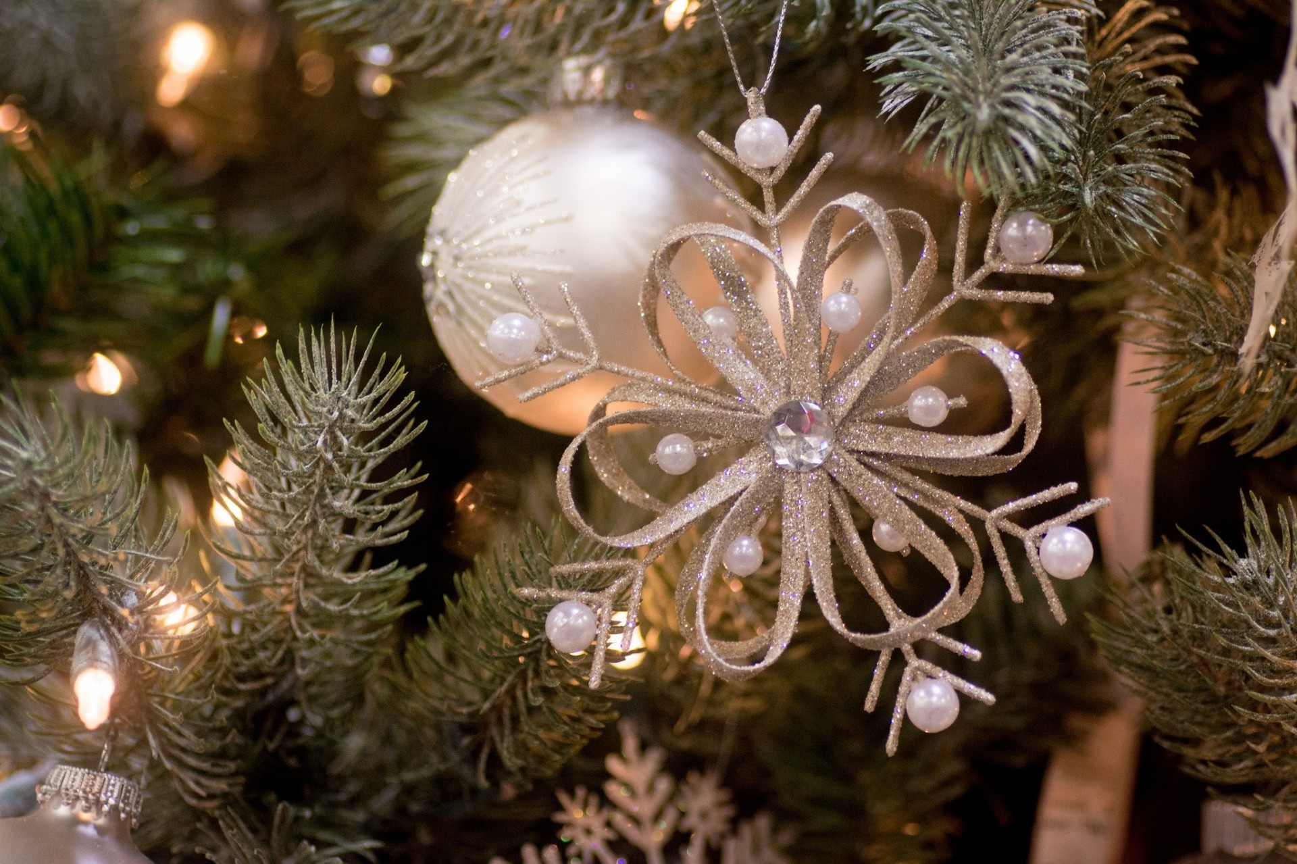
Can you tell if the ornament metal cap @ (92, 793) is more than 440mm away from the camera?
no
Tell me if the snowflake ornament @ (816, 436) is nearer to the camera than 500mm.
yes
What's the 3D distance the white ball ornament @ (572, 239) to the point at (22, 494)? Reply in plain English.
As the crow flies, the white ball ornament @ (572, 239) to the point at (22, 494) is 134mm.
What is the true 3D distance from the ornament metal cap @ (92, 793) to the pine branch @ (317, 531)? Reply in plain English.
distance from the ornament metal cap @ (92, 793) to the pine branch @ (317, 531) is roughly 72mm
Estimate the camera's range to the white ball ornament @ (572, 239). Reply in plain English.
Looking through the camera, the white ball ornament @ (572, 239) is about 349mm away.
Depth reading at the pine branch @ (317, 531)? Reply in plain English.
The camera sees the pine branch @ (317, 531) at a depth of 319mm.
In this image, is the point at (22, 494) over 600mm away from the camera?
no
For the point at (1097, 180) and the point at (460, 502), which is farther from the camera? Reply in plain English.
When the point at (1097, 180) and the point at (460, 502) are compared by camera distance, the farther is the point at (460, 502).
